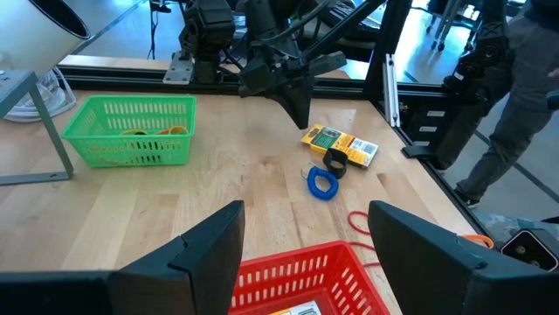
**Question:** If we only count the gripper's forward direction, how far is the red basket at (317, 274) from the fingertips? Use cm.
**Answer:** Estimated 11.1 cm.

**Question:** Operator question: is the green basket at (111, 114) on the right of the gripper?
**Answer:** no

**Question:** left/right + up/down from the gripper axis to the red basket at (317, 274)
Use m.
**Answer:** It's 0.022 m to the right and 0.130 m down in the gripper's frame.

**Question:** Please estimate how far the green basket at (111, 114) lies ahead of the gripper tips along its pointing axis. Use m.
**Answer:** Approx. 0.329 m.

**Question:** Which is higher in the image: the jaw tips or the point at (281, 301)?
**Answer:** The jaw tips are higher in the image.

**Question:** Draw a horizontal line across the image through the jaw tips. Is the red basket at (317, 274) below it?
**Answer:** Yes.

